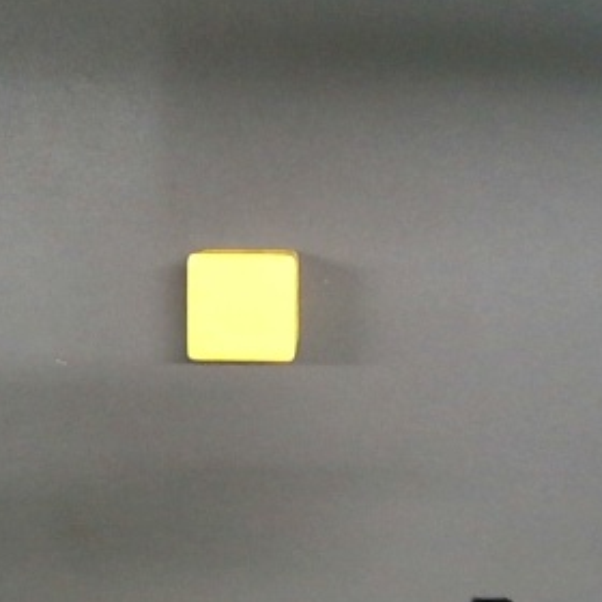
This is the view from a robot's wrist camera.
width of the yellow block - 0.050 meters
